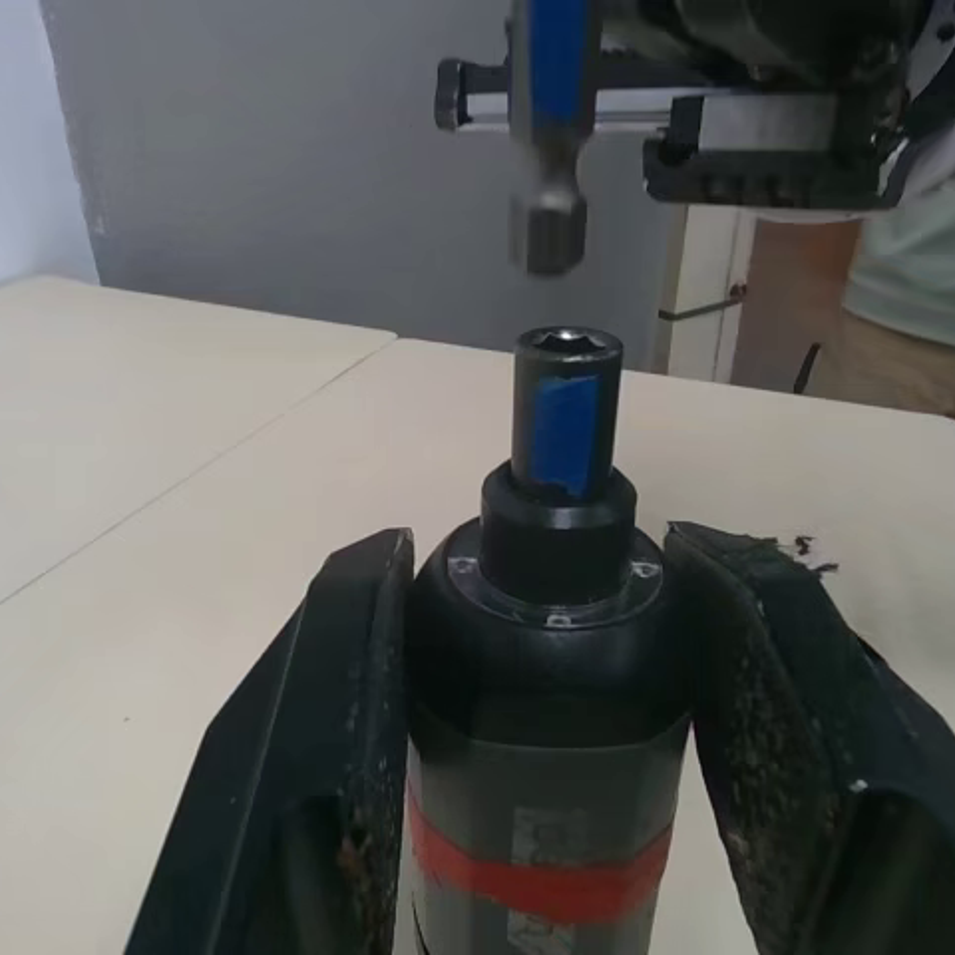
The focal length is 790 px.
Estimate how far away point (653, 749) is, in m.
0.08
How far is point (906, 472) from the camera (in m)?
0.40
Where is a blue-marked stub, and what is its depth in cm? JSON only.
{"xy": [566, 402], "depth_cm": 7.4}
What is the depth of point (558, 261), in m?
0.08
